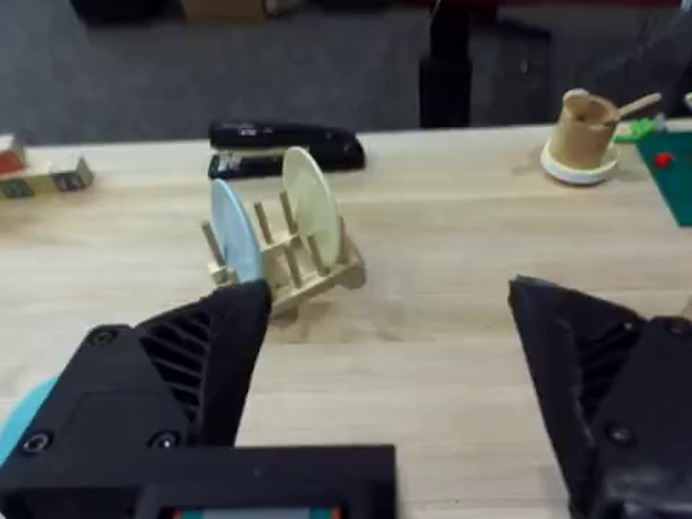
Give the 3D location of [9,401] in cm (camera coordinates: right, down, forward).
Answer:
(-28.0, 11.9, 46.6)

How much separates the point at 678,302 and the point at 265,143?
17.68 inches

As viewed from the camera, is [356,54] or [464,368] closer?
[464,368]

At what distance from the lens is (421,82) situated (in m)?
1.52

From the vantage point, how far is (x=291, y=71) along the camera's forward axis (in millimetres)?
2667

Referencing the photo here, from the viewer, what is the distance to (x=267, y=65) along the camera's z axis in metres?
2.73

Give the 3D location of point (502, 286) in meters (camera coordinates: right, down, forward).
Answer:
(0.146, 0.025, 0.484)

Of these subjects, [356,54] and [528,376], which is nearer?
[528,376]

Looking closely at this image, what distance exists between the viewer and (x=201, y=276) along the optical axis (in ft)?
1.76

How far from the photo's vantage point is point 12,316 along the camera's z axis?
1.734 ft

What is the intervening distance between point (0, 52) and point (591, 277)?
367.1cm

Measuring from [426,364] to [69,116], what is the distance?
2662mm

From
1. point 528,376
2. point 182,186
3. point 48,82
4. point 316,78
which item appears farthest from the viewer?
point 48,82

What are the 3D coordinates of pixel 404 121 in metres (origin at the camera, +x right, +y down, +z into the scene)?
(0.254, -0.596, 2.258)

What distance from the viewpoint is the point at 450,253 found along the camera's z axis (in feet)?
1.70

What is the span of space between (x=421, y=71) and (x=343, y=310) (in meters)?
1.18

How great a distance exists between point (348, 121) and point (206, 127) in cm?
63.2

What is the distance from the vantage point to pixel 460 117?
1.57 metres

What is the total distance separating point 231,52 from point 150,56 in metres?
0.44

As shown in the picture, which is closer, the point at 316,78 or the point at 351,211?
the point at 351,211

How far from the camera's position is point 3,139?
632 mm

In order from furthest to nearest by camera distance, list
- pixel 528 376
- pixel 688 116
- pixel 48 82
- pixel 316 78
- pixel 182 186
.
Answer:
pixel 48 82, pixel 316 78, pixel 688 116, pixel 182 186, pixel 528 376

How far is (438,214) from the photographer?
0.56 meters
